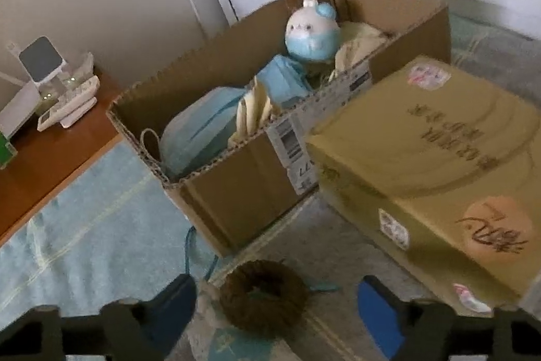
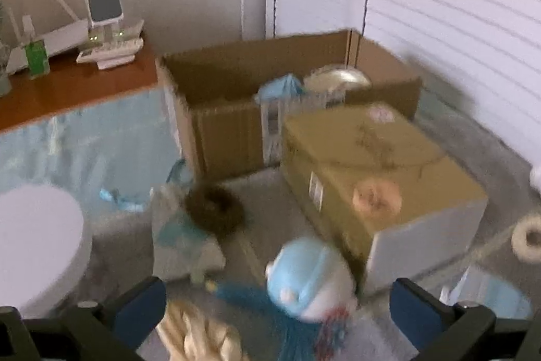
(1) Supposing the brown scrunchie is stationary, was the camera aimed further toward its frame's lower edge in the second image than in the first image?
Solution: yes
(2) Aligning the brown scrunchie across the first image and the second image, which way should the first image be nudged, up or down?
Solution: up
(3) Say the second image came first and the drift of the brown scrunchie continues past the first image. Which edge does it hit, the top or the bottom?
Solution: the bottom
